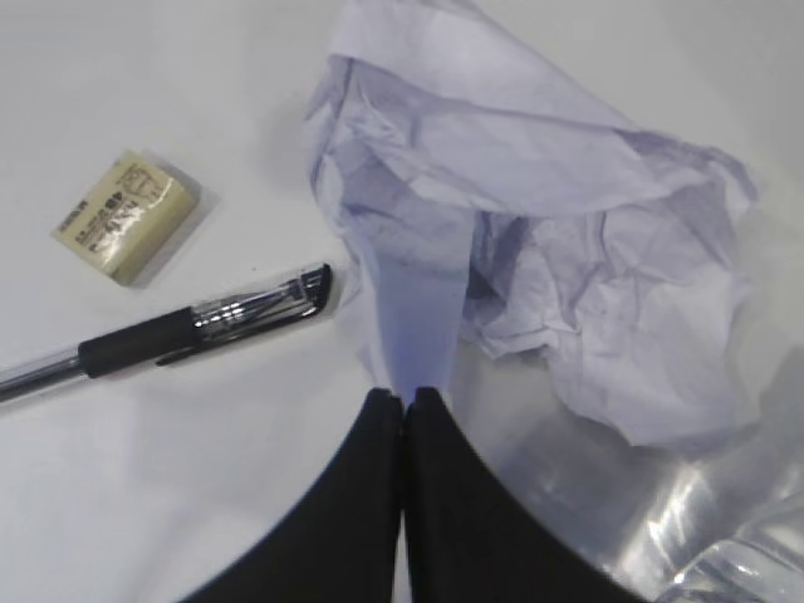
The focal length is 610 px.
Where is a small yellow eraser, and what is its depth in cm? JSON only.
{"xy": [138, 204], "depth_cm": 16.8}
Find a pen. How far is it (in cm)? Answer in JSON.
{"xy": [182, 333], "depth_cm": 16.1}
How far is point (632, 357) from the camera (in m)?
0.15
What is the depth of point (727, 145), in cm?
19.1
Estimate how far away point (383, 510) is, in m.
0.08
